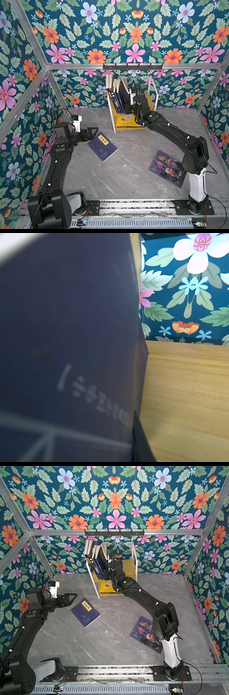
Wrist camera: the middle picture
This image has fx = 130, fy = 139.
<question>Are the camera and the surface at (163, 444) more than 40 centimeters apart?</question>
<answer>no</answer>
<question>From this vantage point, how far off is the surface at (190, 396)?</question>
<answer>17.5 centimeters</answer>
<question>Does the shelf at (209, 392) fall at a range of less than 10 centimeters from the camera?</question>
<answer>no</answer>
<question>From the camera, how far is the surface at (204, 264)?</question>
<answer>22.2 centimeters</answer>
<question>I wonder if the surface at (146, 390) is further away from the camera than the surface at (208, 429).</question>
<answer>yes</answer>
<question>Could you estimate how far the surface at (211, 352) is from the camera?</question>
<answer>21.3 centimeters</answer>
<question>From this vantage point, how far off is the surface at (203, 336)?</question>
<answer>31.3 centimeters</answer>
